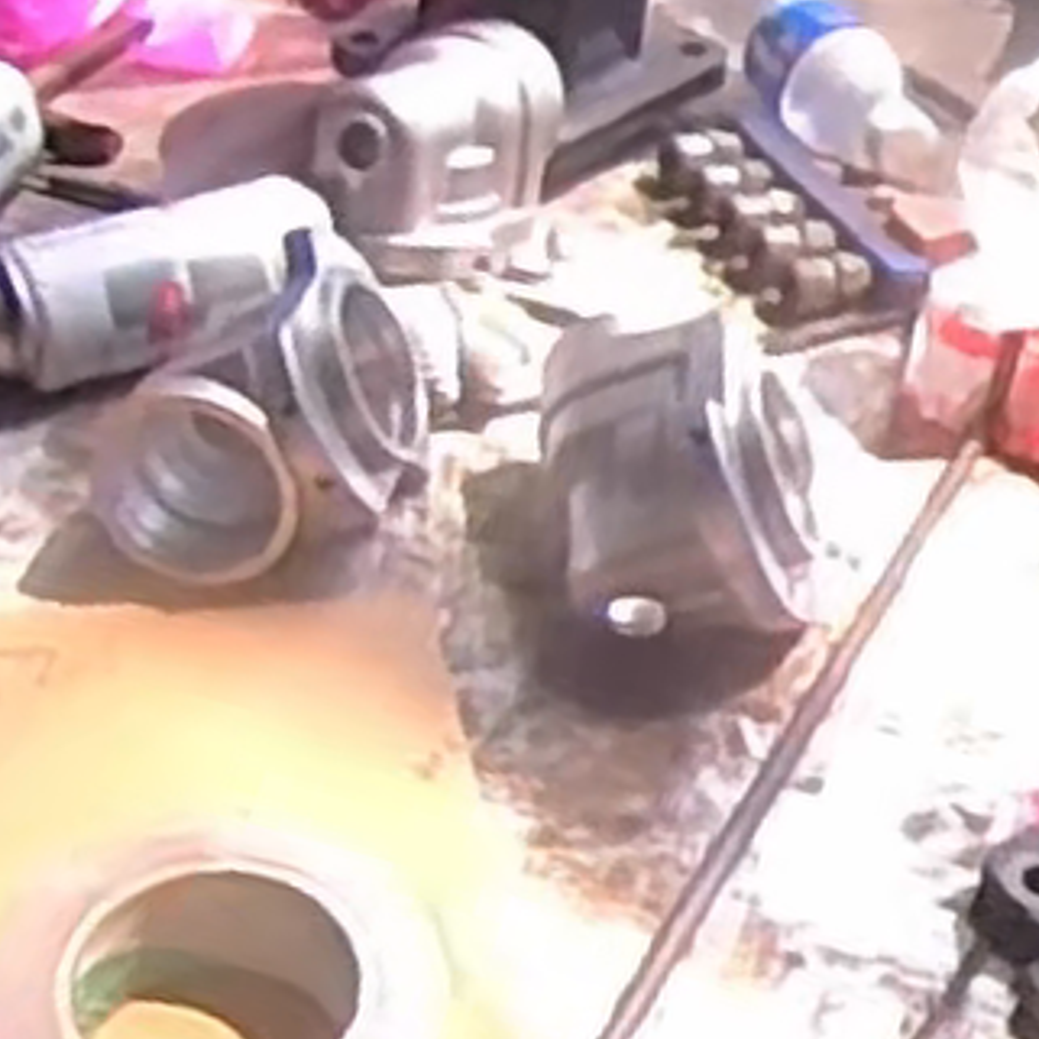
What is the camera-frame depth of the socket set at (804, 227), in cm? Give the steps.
Opposite edges: (682, 118), (879, 326)
Real size across the line of sight ≈ 13.1 cm
Size in the image = √((879 − 682)² + (326 − 118)²) = 286 px
Focal length ≈ 2220 px
Distance = focal length × real size / size in the image = 2220 × 13.1 / 286 = 101.7 cm
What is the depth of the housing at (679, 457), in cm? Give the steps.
Opposite edges: (712, 310), (712, 633)
Real size across the line of sight ≈ 11.5 cm
Size in the image = 633 − 310 = 323 px
Distance = focal length × real size / size in the image = 2220 × 11.5 / 323 = 79.0 cm
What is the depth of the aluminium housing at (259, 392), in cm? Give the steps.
Opposite edges: (117, 558), (392, 294)
Real size across the line of sight ≈ 13.7 cm
Size in the image = √((392 − 117)² + (558 − 294)²) = 381 px
Distance = focal length × real size / size in the image = 2220 × 13.7 / 381 = 79.8 cm
